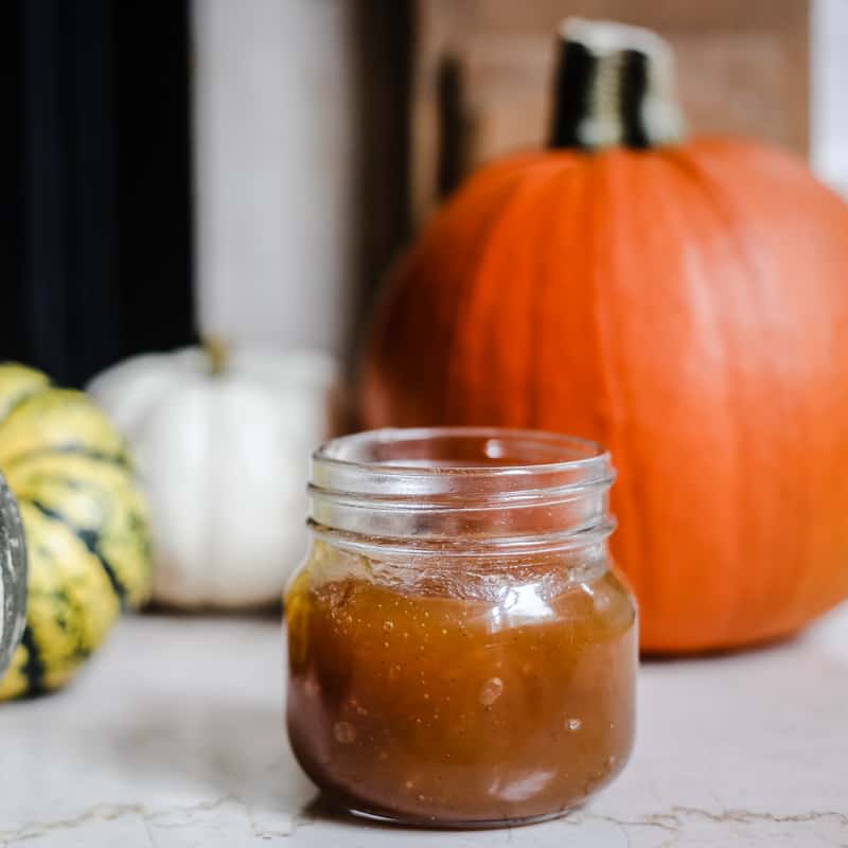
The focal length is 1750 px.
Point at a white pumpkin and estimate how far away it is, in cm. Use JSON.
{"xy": [221, 464], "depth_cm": 59.7}
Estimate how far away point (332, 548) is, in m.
0.448
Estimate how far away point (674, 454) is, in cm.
51.5
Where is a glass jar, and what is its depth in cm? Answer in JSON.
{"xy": [461, 625], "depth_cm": 41.5}
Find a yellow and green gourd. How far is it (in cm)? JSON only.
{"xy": [58, 512], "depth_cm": 51.9}
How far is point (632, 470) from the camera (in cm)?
52.0
